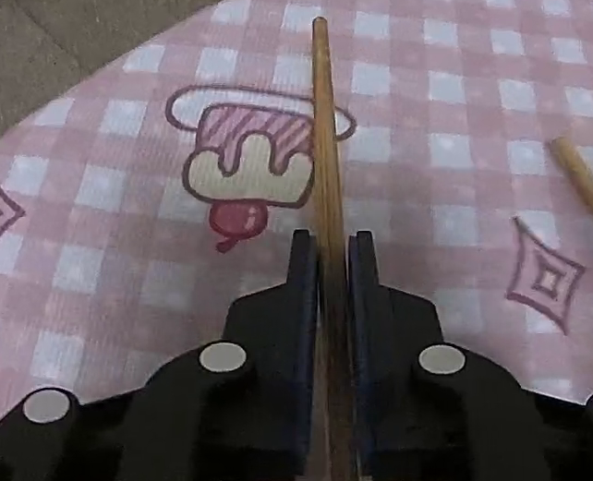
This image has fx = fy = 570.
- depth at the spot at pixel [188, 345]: 132 mm
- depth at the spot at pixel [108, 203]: 147 mm
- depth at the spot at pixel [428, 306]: 100 mm
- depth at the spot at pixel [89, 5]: 1108 mm
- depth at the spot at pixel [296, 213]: 148 mm
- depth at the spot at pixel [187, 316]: 135 mm
